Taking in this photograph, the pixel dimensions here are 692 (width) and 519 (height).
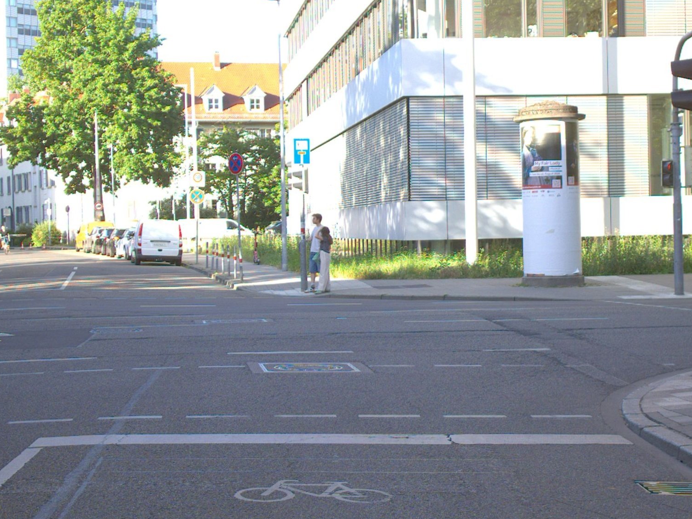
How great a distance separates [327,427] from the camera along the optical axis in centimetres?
1224

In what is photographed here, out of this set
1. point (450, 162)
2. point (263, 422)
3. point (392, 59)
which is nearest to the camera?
point (263, 422)

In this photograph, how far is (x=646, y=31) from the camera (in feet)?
157

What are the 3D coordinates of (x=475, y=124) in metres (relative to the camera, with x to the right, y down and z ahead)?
(3.88, -4.02, 47.15)

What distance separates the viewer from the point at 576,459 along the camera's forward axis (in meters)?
10.8

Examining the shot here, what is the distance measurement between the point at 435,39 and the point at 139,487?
3846cm

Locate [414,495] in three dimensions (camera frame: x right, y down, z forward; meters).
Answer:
(0.40, 1.37, 9.27)

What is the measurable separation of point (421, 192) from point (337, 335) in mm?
26480

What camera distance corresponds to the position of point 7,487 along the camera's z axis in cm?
948

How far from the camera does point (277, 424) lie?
1224 cm

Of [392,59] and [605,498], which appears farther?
[392,59]

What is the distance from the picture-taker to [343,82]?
230ft

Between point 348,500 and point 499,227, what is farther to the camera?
point 499,227

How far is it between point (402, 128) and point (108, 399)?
3734 centimetres

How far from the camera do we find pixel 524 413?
13253mm

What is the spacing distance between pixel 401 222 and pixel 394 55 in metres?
6.79

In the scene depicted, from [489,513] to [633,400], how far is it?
5.77 m

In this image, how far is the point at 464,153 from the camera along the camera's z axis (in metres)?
47.1

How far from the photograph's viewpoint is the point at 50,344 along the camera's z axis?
815 inches

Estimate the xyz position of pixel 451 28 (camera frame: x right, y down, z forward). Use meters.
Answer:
(3.20, -6.96, 47.89)

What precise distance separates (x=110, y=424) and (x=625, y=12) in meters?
39.5

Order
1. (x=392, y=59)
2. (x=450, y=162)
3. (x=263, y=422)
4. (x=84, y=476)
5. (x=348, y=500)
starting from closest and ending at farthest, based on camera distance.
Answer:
1. (x=348, y=500)
2. (x=84, y=476)
3. (x=263, y=422)
4. (x=450, y=162)
5. (x=392, y=59)

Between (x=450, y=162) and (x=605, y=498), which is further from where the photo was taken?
(x=450, y=162)
